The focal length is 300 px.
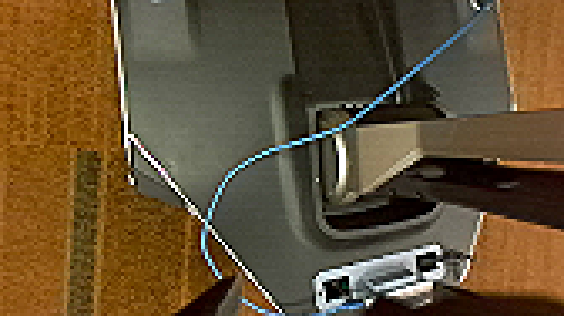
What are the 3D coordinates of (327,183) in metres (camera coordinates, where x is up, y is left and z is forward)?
(-0.031, -0.056, 0.378)

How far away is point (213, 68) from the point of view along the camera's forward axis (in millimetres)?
406

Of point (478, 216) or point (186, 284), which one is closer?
point (478, 216)

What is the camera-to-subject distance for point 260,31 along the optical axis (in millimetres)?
424

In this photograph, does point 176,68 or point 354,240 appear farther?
point 354,240

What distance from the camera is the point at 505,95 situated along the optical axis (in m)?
0.554

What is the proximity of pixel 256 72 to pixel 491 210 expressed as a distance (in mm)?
313

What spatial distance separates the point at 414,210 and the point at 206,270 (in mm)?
478

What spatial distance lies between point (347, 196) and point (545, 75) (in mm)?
1072

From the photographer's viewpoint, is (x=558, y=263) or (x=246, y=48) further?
(x=558, y=263)

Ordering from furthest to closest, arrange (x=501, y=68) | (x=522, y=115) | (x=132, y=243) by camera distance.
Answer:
1. (x=132, y=243)
2. (x=501, y=68)
3. (x=522, y=115)

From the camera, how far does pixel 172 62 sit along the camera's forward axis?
1.294 feet

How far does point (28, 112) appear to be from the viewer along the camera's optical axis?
23.02 inches

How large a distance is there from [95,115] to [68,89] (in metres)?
0.069

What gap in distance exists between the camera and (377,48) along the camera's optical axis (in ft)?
1.659

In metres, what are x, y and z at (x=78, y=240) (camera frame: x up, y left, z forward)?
(-0.168, 0.415, 0.623)

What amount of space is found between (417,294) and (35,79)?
2.557 feet

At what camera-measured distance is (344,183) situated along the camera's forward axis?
357mm

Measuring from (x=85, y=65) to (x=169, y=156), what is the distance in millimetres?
380

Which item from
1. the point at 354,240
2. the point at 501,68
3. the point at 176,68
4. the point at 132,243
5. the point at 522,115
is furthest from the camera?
the point at 132,243

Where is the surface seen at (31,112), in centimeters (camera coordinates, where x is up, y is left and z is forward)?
(8.8, 48.2, 58.6)

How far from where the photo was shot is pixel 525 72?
3.223 feet

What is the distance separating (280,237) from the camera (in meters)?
0.433
